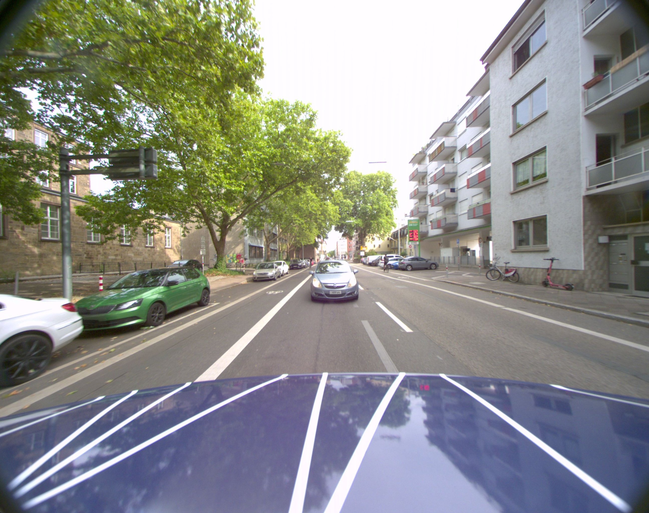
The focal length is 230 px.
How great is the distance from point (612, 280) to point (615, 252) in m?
1.02

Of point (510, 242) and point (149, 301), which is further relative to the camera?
point (510, 242)

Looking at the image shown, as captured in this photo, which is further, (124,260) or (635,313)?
(124,260)

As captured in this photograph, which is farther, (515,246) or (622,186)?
(515,246)

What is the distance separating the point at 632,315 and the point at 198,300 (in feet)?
40.4

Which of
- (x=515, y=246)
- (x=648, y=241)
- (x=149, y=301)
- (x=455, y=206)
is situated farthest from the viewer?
(x=455, y=206)

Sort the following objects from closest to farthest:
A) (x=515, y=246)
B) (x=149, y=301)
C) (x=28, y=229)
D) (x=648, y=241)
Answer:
(x=149, y=301) → (x=648, y=241) → (x=515, y=246) → (x=28, y=229)

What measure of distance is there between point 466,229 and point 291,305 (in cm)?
2147

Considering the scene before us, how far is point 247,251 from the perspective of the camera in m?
37.1

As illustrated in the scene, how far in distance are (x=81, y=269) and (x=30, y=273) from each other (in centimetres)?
377

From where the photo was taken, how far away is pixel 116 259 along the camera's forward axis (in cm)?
2540

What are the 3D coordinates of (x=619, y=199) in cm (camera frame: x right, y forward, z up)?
(1035, 804, 210)

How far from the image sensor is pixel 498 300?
8.53m

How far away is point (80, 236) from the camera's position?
21.8m

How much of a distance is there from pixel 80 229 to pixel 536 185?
34.7 meters

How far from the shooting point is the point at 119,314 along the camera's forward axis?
4988 millimetres

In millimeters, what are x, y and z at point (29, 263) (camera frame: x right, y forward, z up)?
(-23429, 18041, -386)

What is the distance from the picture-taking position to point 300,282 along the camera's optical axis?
15705 millimetres

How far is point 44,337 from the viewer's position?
3403mm

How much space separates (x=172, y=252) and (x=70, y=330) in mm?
36285

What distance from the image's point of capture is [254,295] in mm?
10847

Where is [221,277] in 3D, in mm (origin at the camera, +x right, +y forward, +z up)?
(-8449, 18539, -1502)

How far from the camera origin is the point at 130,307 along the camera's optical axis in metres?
5.15
